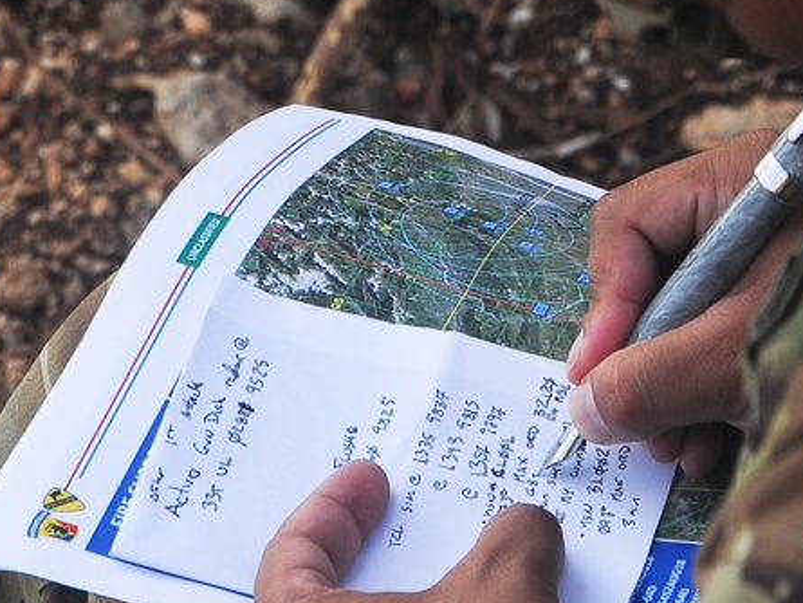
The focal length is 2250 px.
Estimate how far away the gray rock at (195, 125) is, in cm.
260.9
